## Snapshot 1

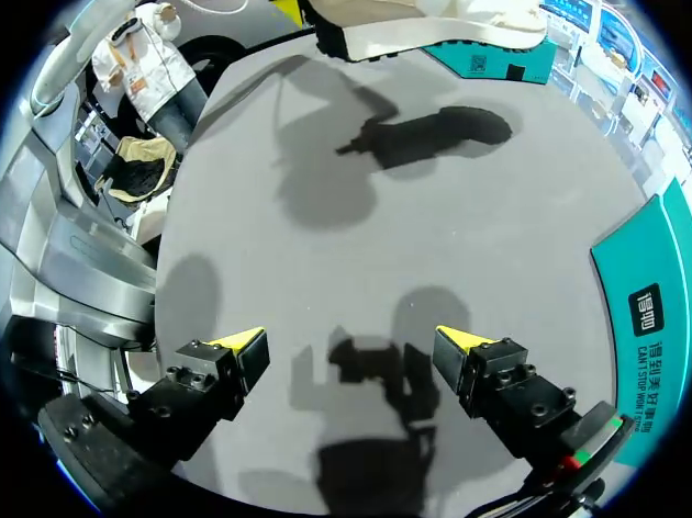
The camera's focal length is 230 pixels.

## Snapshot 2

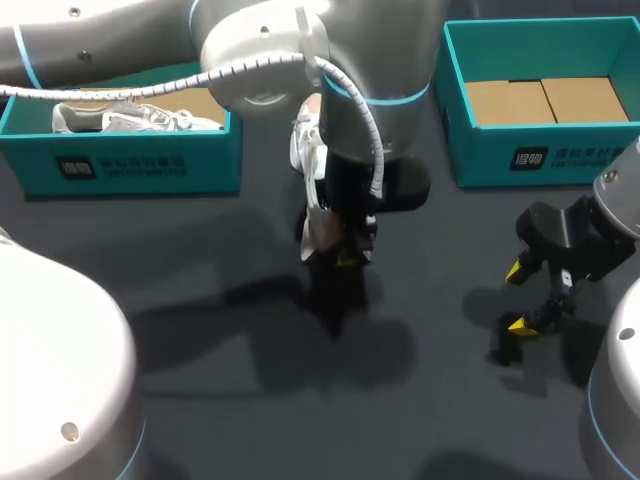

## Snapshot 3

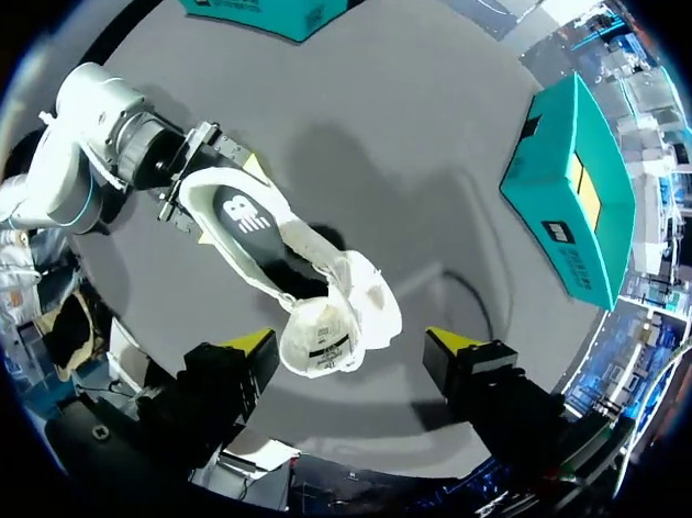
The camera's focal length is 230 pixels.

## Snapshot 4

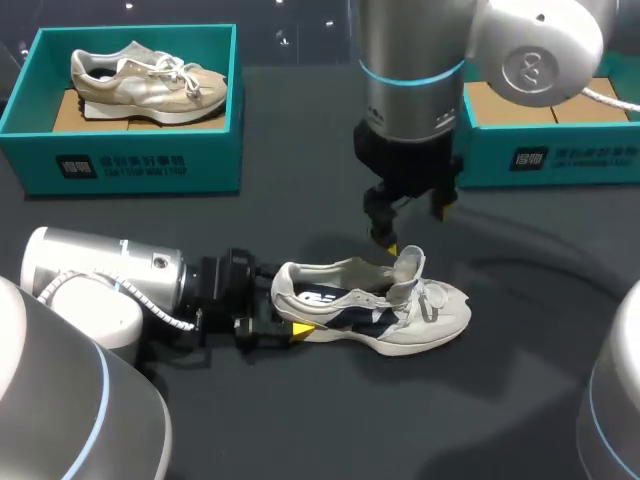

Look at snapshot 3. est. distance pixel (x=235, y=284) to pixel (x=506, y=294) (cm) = 43.6
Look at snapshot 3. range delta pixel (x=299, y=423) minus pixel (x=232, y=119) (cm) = 7.7
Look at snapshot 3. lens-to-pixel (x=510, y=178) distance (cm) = 28.7
